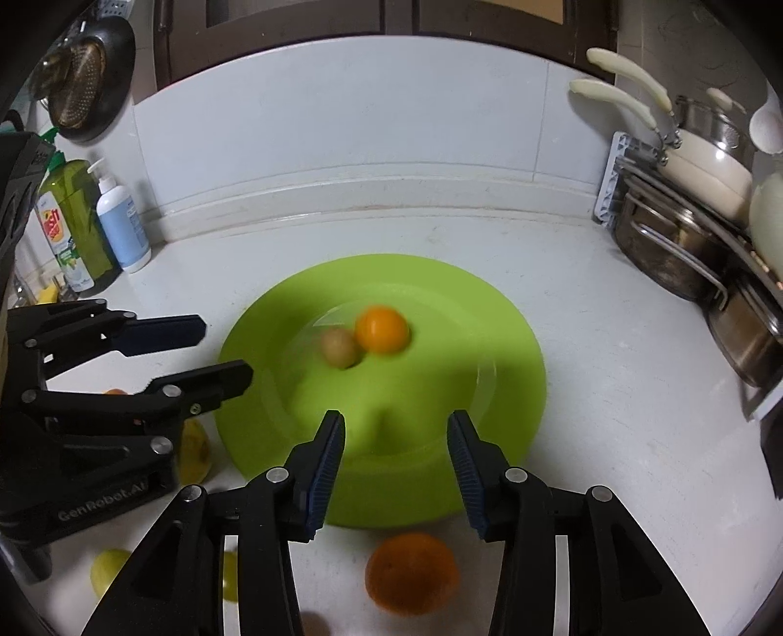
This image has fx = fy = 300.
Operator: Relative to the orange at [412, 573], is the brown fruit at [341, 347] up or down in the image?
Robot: up
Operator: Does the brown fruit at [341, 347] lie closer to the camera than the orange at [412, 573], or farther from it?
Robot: farther
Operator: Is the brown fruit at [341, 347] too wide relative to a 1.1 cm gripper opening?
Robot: Yes.
